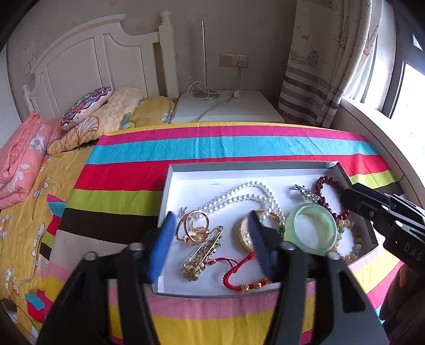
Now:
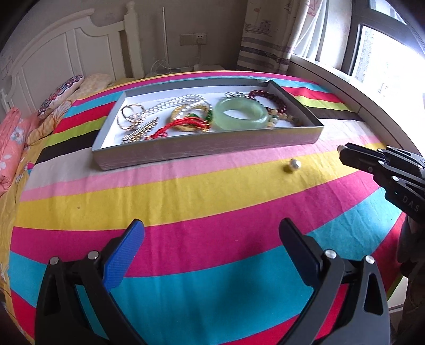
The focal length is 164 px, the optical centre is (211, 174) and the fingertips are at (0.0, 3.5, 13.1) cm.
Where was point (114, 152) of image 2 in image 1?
[181, 301]
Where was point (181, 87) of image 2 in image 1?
[242, 168]
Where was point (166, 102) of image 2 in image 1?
[227, 193]
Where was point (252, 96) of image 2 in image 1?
[320, 191]
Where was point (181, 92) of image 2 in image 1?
[242, 176]
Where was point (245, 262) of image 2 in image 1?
out of view
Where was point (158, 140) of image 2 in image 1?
[235, 297]
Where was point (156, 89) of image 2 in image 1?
[212, 168]
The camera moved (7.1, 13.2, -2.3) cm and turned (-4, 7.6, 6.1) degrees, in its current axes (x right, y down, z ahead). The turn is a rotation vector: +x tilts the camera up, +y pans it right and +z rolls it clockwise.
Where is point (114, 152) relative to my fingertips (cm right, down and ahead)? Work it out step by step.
Same point in image 1: (181, 301)
Lens distortion: too large to triangulate
Depth ≈ 14.7 cm
Right of the camera ≈ -10.1 cm
Down from the camera ≈ -2.3 cm
Offset = (right, down, depth) - fingertips = (-10.1, -2.3, 14.7) - (0.0, 3.5, 13.1) = (-10.1, -5.8, 1.6) cm
Would closing now pinch that exact spot? no
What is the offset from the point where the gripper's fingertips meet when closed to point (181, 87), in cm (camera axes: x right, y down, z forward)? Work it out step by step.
Same point in image 1: (242, 168)
Lens distortion: too large to triangulate
Depth ≈ 26.5 cm
Right of the camera ≈ -5.6 cm
Down from the camera ≈ -16.0 cm
Offset = (right, down, depth) - fingertips = (-5.6, -16.0, 26.5) - (0.0, 3.5, 13.1) = (-5.6, -19.5, 13.4) cm
Would closing now pinch that exact spot? no
